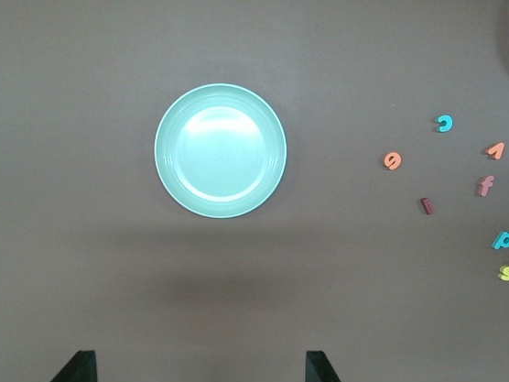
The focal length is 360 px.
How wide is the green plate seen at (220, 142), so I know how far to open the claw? About 0.195 metres, judging by the image.
